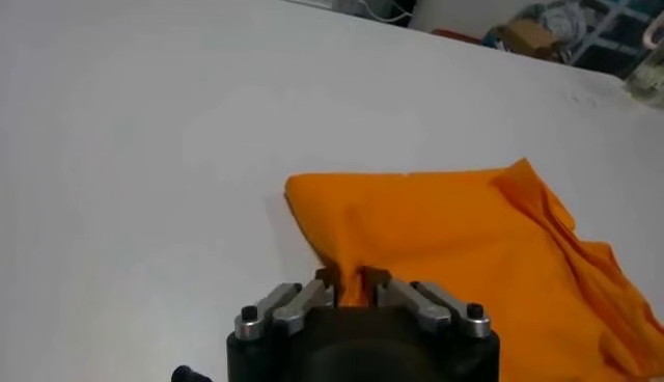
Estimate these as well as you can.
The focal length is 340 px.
Which of the surface at (348, 131) and the surface at (148, 163) is the camera farther from?
the surface at (348, 131)

Which of the surface at (78, 123) and the surface at (491, 17) is the camera farther from?
the surface at (491, 17)

Which of the surface at (133, 300) and the surface at (583, 23) is the camera farther from?
the surface at (583, 23)

Distance of the surface at (600, 352) from the lens (cm)? Don't use digits.
twenty-four centimetres

Roughly how far is the surface at (348, 131) from the surface at (583, 23) in the actual scene (cm)? Don't use digits.
two hundred sixty-three centimetres

